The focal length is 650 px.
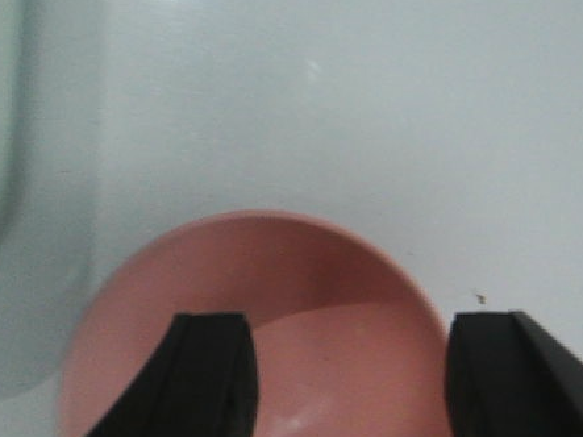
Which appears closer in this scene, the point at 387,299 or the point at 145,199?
the point at 387,299

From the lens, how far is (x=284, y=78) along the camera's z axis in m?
0.290

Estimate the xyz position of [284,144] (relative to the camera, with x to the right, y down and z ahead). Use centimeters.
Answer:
(-0.3, -3.3, 28.5)

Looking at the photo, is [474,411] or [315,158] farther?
[315,158]

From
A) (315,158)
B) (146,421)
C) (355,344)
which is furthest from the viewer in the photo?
(315,158)

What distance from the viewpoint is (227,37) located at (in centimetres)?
29.5

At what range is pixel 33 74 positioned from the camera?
0.299 m

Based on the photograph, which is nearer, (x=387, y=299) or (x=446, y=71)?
(x=387, y=299)

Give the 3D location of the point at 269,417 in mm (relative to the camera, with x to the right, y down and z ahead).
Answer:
(-8, 78, 259)

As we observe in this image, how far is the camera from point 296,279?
0.255m

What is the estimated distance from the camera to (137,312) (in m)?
0.251

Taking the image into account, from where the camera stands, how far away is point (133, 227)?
0.285m

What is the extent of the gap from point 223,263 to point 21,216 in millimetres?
101

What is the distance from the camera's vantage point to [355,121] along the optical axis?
284mm

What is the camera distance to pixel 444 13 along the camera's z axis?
0.946 feet

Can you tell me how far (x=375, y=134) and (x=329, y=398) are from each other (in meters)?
0.112

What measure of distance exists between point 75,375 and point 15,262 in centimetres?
7.7

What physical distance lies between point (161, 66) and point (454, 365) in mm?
226

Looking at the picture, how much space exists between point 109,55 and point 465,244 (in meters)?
0.179

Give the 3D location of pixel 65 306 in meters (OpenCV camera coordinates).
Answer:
(-0.095, 0.037, 0.285)

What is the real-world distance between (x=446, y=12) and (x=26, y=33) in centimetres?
19.1

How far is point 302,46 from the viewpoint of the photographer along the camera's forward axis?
292mm

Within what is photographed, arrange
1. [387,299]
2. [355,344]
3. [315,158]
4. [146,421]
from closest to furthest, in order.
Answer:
[146,421] → [387,299] → [355,344] → [315,158]
